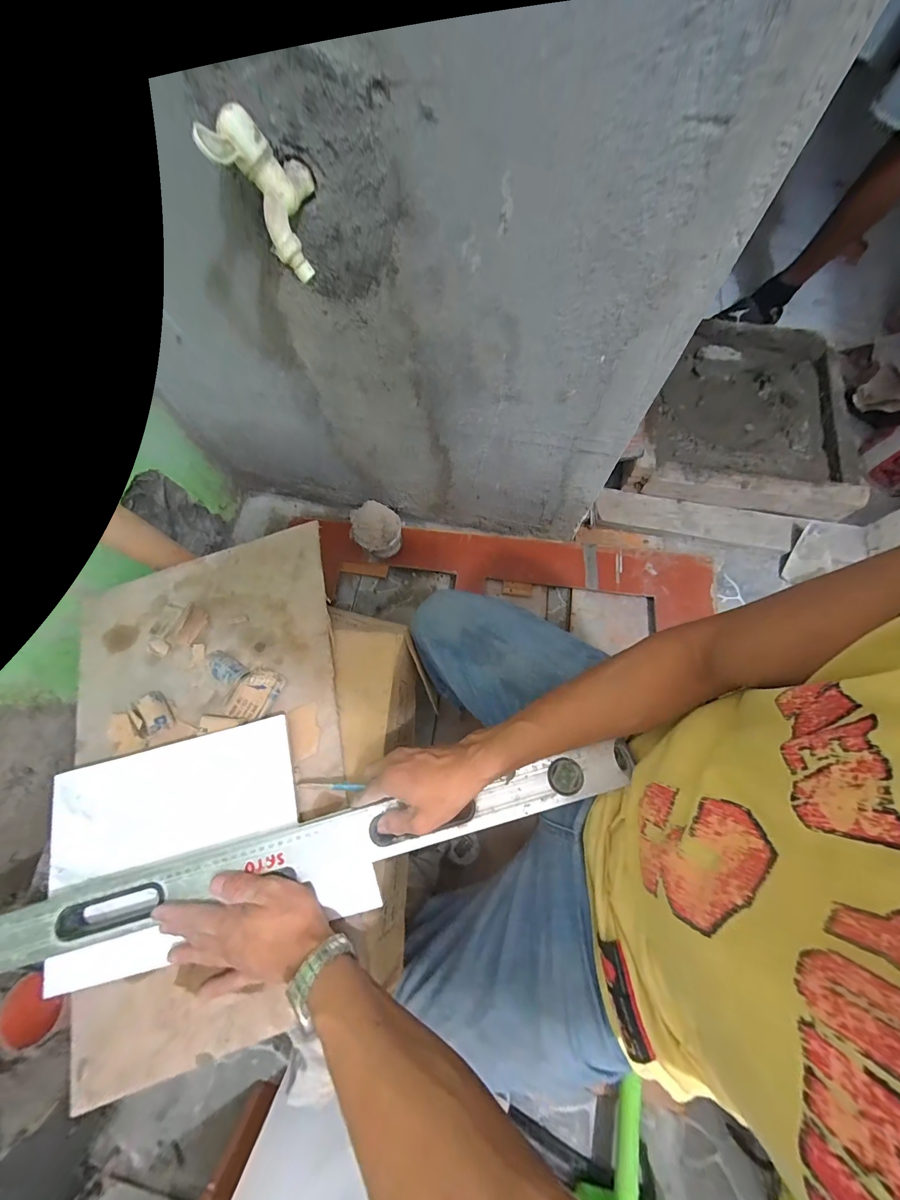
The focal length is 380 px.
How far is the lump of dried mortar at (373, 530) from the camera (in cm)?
76.4
